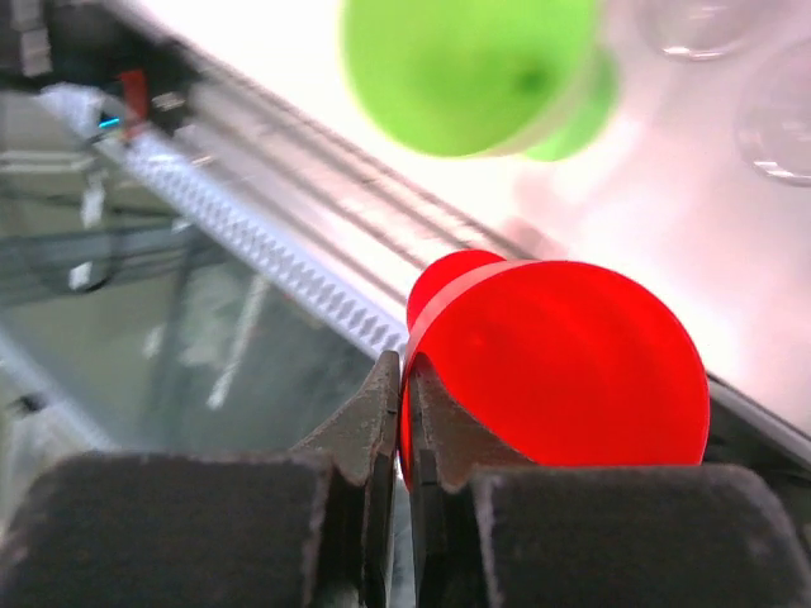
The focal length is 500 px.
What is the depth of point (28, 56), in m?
0.347
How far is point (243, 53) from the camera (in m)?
0.382
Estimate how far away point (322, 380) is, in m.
0.422
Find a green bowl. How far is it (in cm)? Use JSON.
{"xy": [454, 76], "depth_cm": 20.2}
